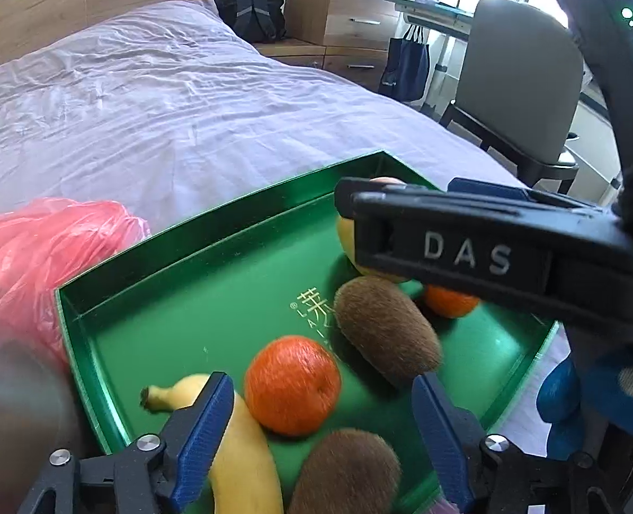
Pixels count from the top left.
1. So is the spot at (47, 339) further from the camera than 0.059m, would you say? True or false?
true
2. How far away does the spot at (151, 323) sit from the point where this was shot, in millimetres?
That's 183mm.
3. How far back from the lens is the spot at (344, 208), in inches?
Maybe 5.8in.
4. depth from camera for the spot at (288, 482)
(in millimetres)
129mm from the camera.
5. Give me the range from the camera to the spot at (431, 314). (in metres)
That's 0.211m.
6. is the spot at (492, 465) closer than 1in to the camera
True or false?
false
